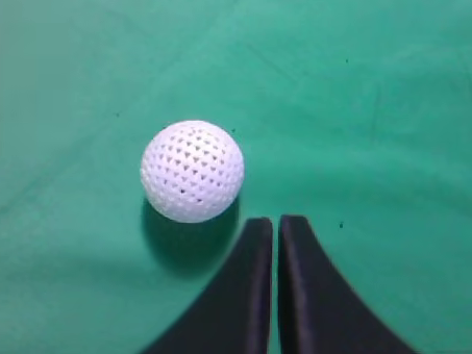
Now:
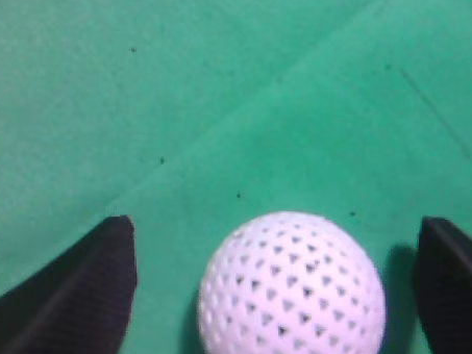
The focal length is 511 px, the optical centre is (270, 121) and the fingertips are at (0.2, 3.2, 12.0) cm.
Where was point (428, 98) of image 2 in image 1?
[265, 57]
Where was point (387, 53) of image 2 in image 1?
[237, 36]
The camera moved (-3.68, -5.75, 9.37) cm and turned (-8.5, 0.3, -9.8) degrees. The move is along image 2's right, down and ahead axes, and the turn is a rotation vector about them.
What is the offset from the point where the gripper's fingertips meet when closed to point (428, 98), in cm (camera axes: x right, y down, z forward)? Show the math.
Match in image 1: (265, 57)
Lens distortion: small
With the camera's turn undone = (265, 57) rotated by (8.5, -0.3, 9.8) degrees = (280, -22)
Shift in x = 280 - 428 = -148 px
Pixels from centre = 280 - 270 = 10 px
Depth = (focal length * move right - pixels from centre * move ahead) / shift = (511 * (-3.68) - 10 * 9.37) / (-148) = (-1880.48 - 93.7) / (-148) = -1974.18 / (-148) = 13.3 cm
Right of the camera = (x - centre x) * depth / focal length = (428 - 270) * 13.3 / 511 = 4.1 cm
Down from the camera = (y - centre y) * depth / focal length = (98 - 121) * 13.3 / 511 = -0.6 cm
From the fingertips = (right, down, depth) - fingertips = (4.1, -0.6, 13.3) - (0.2, 3.2, 12.0) = (3.9, -3.8, 1.3) cm
Between the fingers? no
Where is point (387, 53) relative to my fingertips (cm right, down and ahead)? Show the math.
Match in image 1: (237, 36)
Lens distortion: small
With the camera's turn undone = (237, 36) rotated by (8.5, -0.3, 9.8) degrees = (255, -49)
Shift in x = 255 - 387 = -132 px
Pixels from centre = 255 - 270 = -15 px
Depth = (focal length * move right - pixels from centre * move ahead) / shift = (511 * (-3.68) - (-15) * 9.37) / (-132) = (-1880.48 - (-140.55)) / (-132) = -1739.93 / (-132) = 13.2 cm
Right of the camera = (x - centre x) * depth / focal length = (387 - 270) * 13.2 / 511 = 3.0 cm
Down from the camera = (y - centre y) * depth / focal length = (53 - 121) * 13.2 / 511 = -1.8 cm
From the fingertips = (right, down, depth) - fingertips = (3.0, -1.8, 13.2) - (0.2, 3.2, 12.0) = (2.8, -5.0, 1.2) cm
Between the fingers? no
